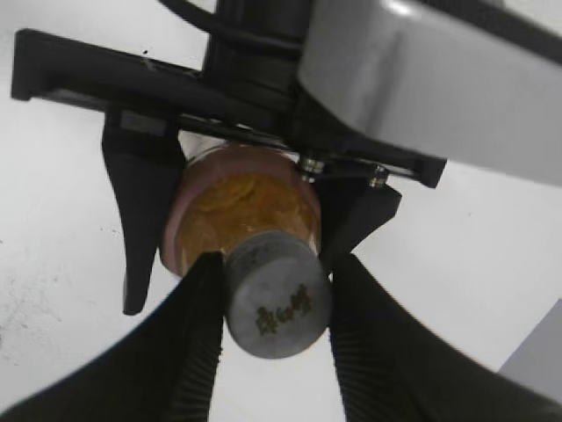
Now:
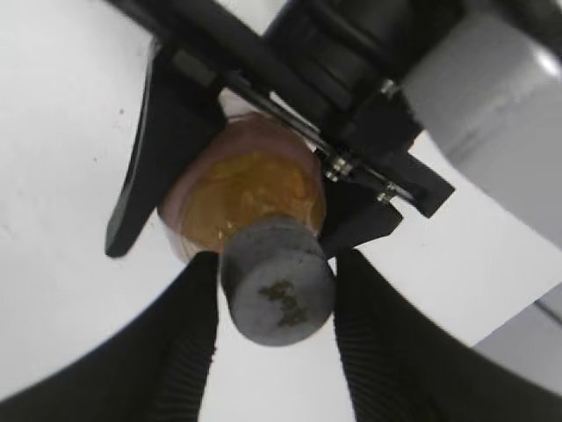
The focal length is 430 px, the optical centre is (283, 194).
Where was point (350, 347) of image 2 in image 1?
on the gripper
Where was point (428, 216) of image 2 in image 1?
[434, 187]
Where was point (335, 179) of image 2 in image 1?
[312, 180]
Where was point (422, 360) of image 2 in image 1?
on the gripper
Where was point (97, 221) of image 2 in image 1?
hidden
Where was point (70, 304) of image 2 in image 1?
hidden
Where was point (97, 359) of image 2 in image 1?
on the gripper
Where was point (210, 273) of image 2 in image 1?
on the gripper
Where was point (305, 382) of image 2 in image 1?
hidden
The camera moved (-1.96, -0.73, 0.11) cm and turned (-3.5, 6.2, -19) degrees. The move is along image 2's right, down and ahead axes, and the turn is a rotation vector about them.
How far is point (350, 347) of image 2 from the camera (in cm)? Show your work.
In image 1: it moves with the camera, so can't triangulate
Estimated depth: about 10.3 cm
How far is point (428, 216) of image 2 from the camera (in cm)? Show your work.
In image 1: (434, 187)
Lens distortion: small
With the camera's turn undone = (434, 187) rotated by (3.5, -6.2, 19) degrees = (383, 202)
Shift in x = 383 - 428 = -45 px
Pixels from centre = 383 - 283 = 100 px
Depth = (focal length * move right - pixels from centre * move ahead) / shift = (430 * (-1.96) - 100 * 0.11) / (-45) = (-842.8 - 11) / (-45) = -853.8 / (-45) = 19.0 cm
